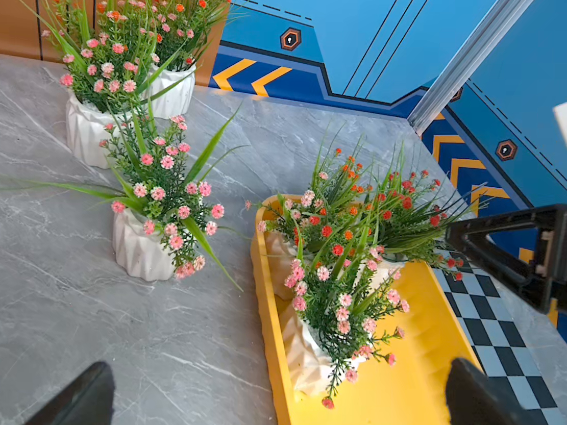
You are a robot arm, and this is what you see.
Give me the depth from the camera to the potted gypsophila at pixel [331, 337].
Approximately 30.7cm.

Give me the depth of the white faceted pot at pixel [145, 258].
Approximately 35.2cm.

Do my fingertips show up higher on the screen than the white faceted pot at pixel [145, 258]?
No.

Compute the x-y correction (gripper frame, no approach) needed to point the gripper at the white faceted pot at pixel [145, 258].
Left by 14.1cm; down by 13.5cm.

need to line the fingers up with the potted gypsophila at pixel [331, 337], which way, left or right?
Right.

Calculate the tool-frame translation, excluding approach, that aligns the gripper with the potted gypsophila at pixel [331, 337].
Right by 4.4cm; down by 16.6cm.

